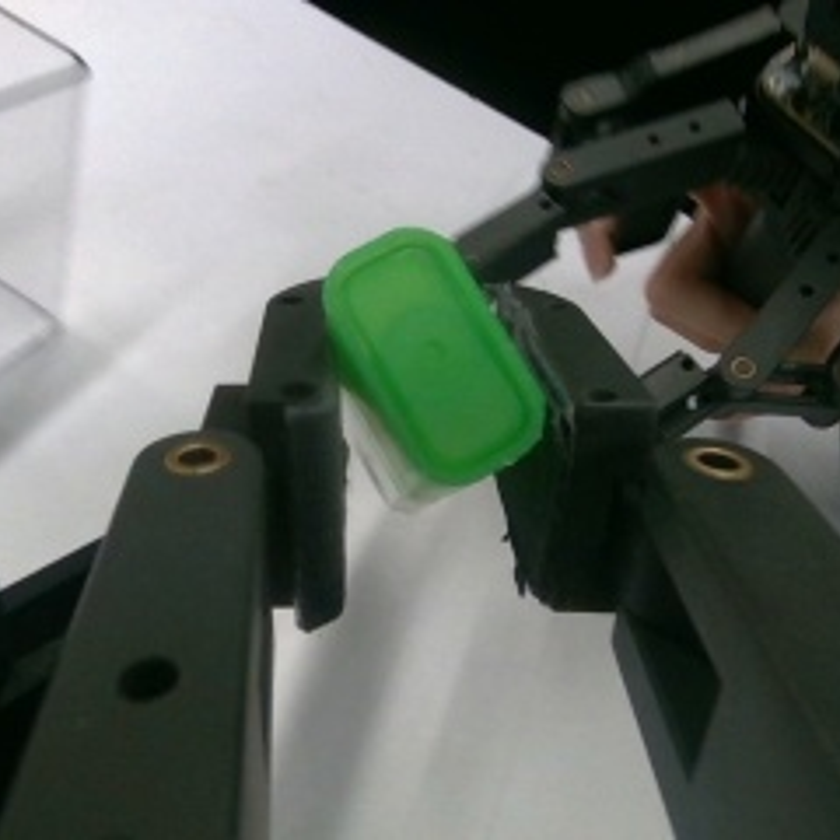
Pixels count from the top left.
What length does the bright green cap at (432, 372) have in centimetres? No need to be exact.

3

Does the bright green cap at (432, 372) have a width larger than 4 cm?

no

